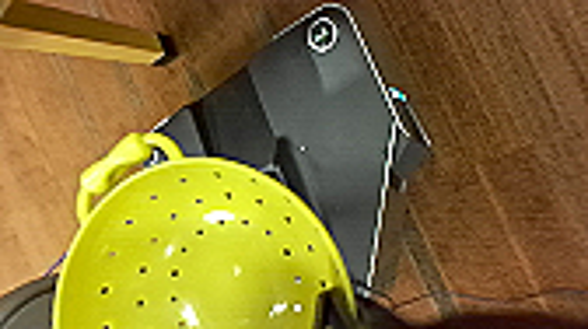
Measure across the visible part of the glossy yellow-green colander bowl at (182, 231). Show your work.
Real span ≈ 11.0 cm
Opposite edges: (78, 231), (327, 231)
Span in pixels = 327 - 78 = 249 px
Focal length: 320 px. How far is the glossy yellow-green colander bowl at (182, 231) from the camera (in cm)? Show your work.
Distance from the camera = focal length × real span / span in pixels = 320 × 11.0 / 249 = 14.1 cm
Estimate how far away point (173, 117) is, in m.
0.77
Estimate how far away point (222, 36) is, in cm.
97.3
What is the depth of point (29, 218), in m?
1.77
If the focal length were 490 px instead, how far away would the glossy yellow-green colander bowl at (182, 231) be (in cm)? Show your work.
Distance from the camera = focal length × real span / span in pixels = 490 × 11.0 / 249 = 21.6 cm
